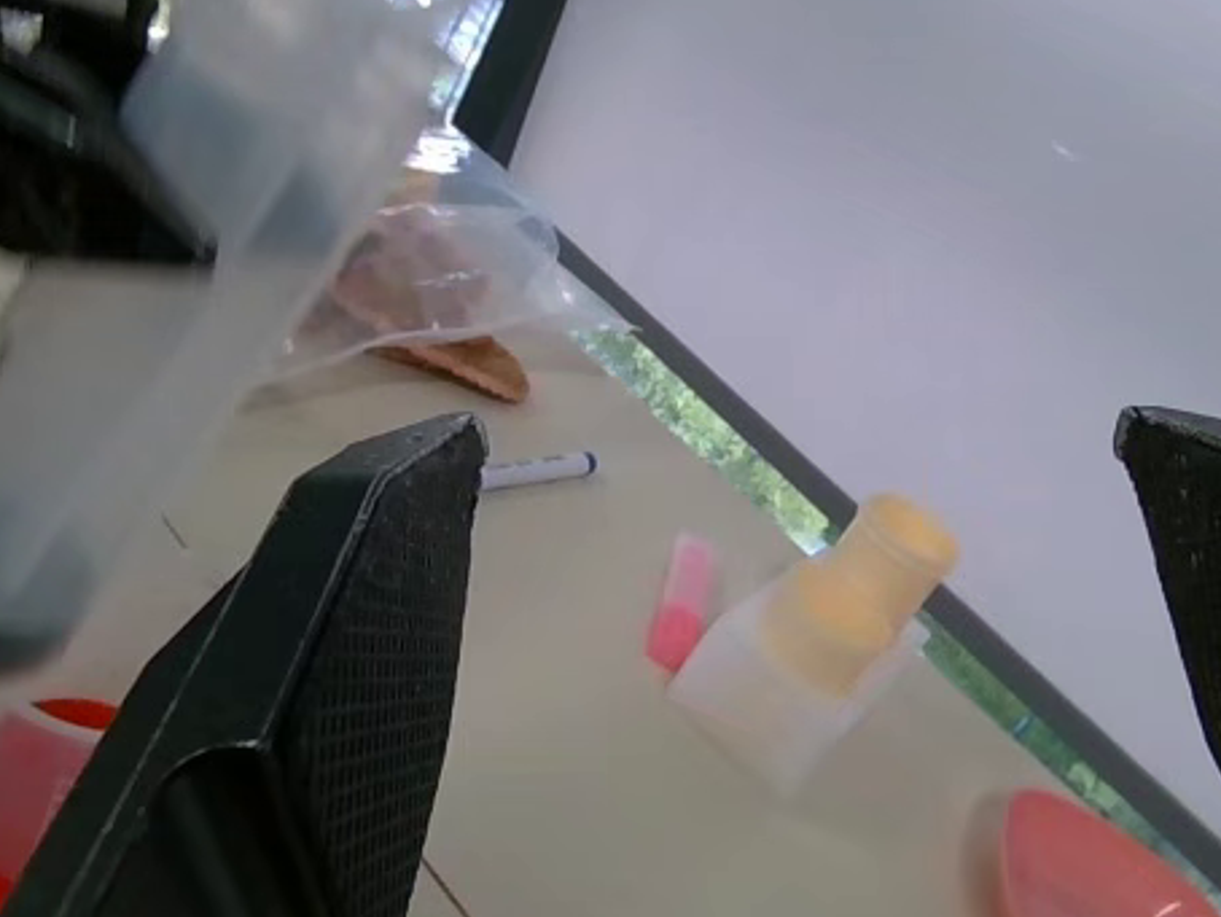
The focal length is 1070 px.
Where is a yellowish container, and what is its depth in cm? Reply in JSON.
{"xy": [826, 625], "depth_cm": 49.3}
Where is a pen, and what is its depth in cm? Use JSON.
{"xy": [533, 469], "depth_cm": 60.6}
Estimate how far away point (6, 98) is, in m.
0.16
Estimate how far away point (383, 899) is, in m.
0.07
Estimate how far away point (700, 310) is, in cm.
88.0
